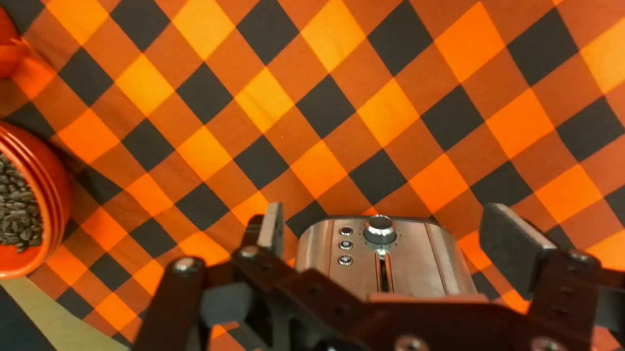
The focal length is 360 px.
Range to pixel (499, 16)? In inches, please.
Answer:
10.4in
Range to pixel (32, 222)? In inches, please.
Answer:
13.9in
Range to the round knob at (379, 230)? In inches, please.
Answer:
10.8in
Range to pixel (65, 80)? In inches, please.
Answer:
13.0in
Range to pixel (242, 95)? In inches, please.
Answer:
12.4in
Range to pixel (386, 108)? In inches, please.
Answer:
11.9in
